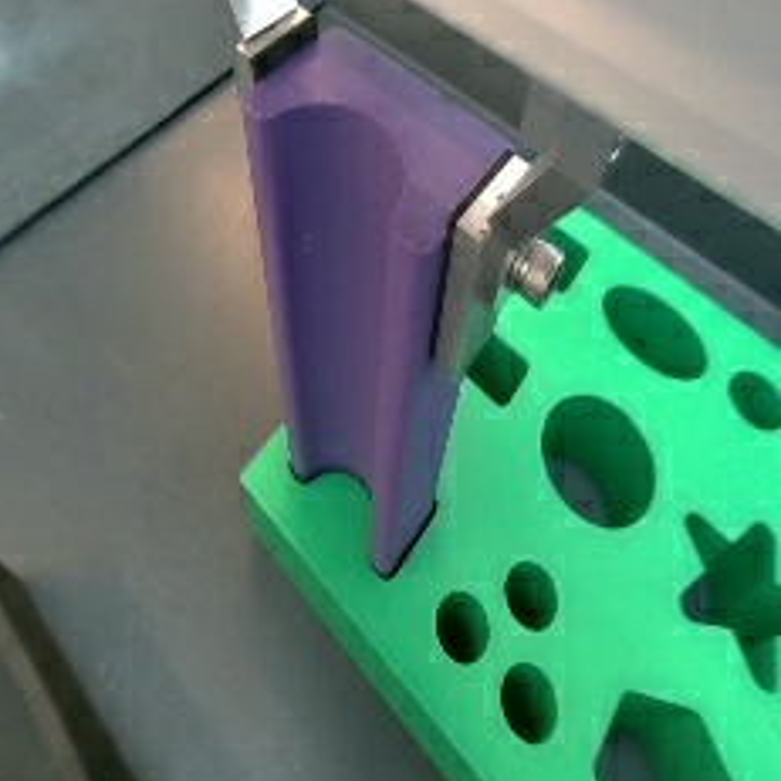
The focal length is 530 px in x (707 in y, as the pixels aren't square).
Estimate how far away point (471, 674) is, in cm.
20.6
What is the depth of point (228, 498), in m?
0.289
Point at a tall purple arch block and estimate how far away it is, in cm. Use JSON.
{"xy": [363, 170], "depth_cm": 12.9}
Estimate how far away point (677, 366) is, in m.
0.292
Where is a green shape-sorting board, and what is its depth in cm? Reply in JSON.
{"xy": [589, 600], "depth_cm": 21.8}
